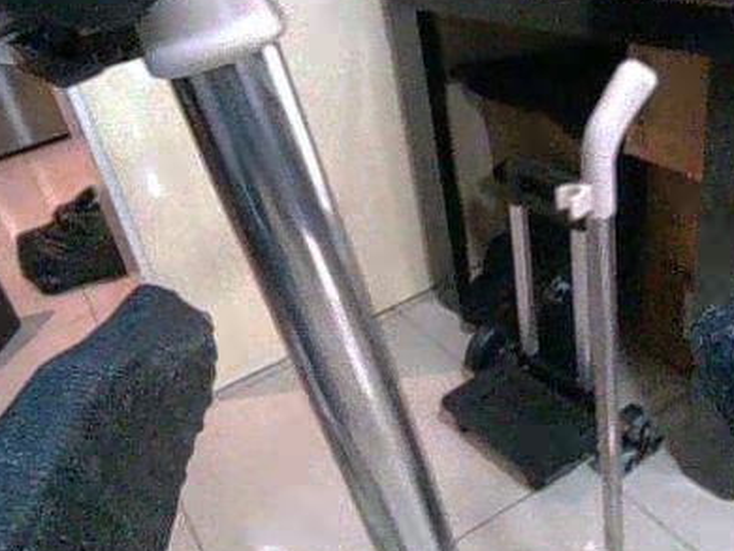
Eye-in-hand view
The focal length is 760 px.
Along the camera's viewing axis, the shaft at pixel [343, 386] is 0.16 m out.
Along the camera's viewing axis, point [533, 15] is 0.96 m out.
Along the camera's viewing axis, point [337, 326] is 0.15 m out.
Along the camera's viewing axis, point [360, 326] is 0.15 m out.
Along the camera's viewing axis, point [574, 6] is 0.89 m out.
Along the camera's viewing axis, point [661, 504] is 1.01 m out.
